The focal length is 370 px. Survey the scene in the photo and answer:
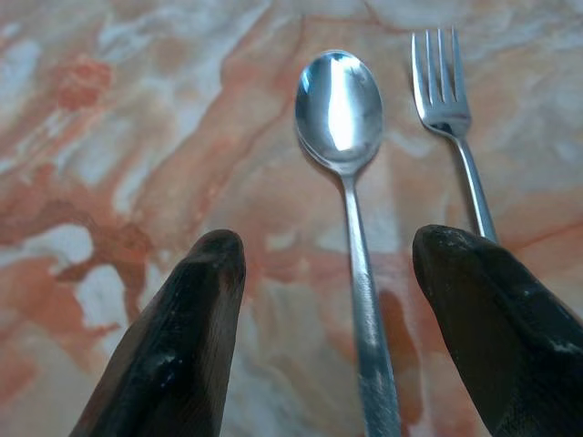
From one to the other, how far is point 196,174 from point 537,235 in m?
0.149

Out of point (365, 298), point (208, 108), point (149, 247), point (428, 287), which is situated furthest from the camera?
point (208, 108)

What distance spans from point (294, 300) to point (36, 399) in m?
0.109

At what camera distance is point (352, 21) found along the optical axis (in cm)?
20.4

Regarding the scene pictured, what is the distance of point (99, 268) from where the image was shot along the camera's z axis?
16.3 centimetres

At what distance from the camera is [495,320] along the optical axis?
66mm

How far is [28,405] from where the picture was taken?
143 mm

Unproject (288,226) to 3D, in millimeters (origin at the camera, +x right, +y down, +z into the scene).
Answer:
(-1, 5, 157)

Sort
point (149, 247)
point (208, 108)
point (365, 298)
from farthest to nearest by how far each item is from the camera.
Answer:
point (208, 108)
point (149, 247)
point (365, 298)

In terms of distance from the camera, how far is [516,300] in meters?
0.064

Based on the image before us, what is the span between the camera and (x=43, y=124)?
0.670ft

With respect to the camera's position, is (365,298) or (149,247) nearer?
(365,298)

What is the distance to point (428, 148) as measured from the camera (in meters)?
0.163

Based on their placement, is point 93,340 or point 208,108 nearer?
point 93,340

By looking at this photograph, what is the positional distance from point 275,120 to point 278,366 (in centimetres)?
11.4

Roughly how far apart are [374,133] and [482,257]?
3.88 inches

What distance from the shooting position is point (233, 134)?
0.183 metres

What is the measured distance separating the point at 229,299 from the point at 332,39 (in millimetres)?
169

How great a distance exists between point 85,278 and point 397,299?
134 mm

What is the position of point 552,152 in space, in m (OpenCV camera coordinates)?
(0.112, -0.026, 0.155)

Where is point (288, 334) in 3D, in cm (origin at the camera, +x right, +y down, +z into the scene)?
(-0.1, 4.6, 13.9)

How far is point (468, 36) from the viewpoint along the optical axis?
7.38 inches

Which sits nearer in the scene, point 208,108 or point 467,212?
point 467,212
